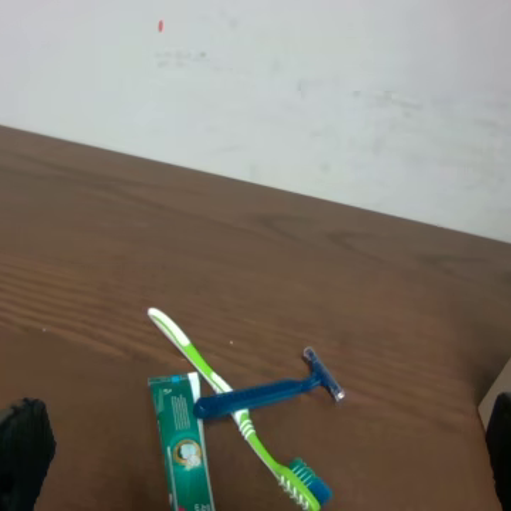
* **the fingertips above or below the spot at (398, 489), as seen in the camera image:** above
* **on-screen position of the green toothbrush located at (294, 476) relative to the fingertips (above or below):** below
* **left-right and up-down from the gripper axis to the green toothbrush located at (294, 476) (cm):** right 2.0, down 15.4
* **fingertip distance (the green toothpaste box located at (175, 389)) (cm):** 21.1
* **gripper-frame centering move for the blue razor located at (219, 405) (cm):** left 2.4, down 13.6
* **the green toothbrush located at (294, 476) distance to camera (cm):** 26.0
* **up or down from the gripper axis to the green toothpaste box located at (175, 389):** down
